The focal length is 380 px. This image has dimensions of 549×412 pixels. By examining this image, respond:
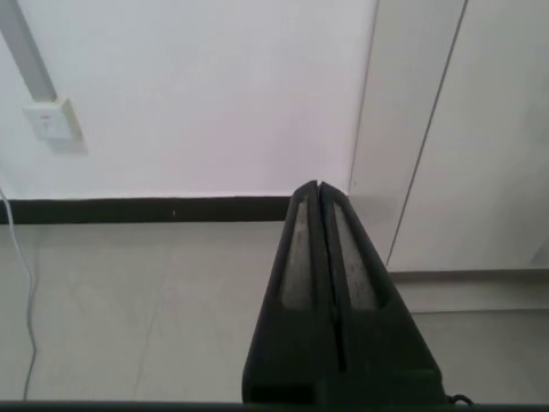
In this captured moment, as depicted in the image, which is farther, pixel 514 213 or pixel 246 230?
pixel 246 230

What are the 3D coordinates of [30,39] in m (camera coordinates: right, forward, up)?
(-0.347, 0.534, 0.237)

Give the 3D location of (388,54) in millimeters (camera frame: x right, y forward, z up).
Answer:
(145, 467, 194)

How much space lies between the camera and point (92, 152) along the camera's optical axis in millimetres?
648

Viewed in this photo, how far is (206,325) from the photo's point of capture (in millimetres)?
611

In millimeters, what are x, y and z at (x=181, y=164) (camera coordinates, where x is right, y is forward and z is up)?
(-167, 669, 75)

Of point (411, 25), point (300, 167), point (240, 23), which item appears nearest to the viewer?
point (411, 25)

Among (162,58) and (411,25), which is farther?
(162,58)

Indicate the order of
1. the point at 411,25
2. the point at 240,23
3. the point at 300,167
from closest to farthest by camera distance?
the point at 411,25 → the point at 240,23 → the point at 300,167

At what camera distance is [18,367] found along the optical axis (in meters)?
0.56

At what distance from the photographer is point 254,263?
692 mm

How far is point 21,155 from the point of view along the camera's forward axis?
645mm

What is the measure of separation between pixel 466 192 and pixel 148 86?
0.48 m

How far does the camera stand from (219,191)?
70.7 cm

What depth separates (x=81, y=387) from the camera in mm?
545

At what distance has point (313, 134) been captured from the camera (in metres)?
0.64

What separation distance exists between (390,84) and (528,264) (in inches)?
14.58

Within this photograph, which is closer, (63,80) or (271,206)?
(63,80)

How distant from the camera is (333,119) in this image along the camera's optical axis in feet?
2.05

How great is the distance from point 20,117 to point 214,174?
1.052ft

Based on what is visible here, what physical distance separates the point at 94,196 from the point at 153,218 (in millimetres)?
114

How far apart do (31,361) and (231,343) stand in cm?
30.6

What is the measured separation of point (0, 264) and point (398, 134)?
0.72 metres
